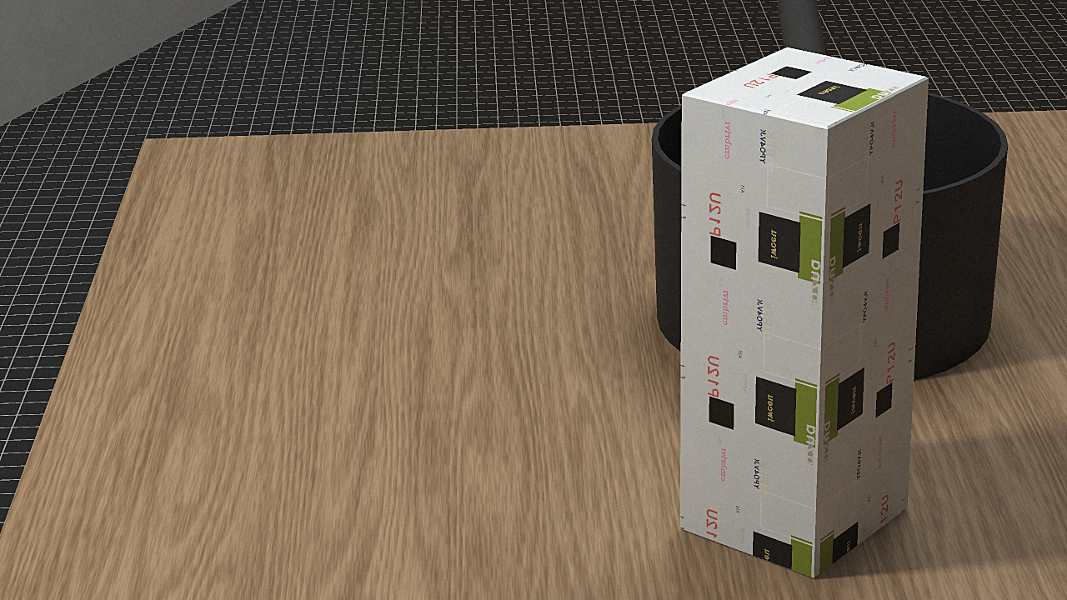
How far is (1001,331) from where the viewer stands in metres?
1.127

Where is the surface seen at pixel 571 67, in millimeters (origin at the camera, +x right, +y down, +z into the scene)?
(69, -425, 4196)

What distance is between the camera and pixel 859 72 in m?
0.896

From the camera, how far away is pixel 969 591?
90.6 centimetres

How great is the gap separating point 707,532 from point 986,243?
9.10 inches

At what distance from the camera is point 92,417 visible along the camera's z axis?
3.487ft

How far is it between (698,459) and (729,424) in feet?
0.083

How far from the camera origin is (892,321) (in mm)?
915

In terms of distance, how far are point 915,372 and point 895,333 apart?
0.533 feet

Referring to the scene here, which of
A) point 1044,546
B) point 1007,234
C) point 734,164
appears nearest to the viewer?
point 734,164

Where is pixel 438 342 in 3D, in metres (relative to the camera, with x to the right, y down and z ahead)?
(-0.047, 0.021, 1.130)

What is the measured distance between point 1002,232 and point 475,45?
10.298 feet

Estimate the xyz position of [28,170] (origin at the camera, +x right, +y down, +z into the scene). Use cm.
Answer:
(-82.6, -21.2, 376.8)

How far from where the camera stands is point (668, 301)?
3.654ft

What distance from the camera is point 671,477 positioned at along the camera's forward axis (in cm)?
99.7

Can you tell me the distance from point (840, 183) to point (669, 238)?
24.6cm

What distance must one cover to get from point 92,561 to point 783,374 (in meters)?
0.293

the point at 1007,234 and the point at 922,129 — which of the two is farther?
the point at 1007,234

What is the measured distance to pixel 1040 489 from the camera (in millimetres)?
980

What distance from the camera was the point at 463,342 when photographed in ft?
3.706

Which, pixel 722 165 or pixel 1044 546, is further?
pixel 1044 546

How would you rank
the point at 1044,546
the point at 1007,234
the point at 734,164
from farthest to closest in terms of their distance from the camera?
1. the point at 1007,234
2. the point at 1044,546
3. the point at 734,164
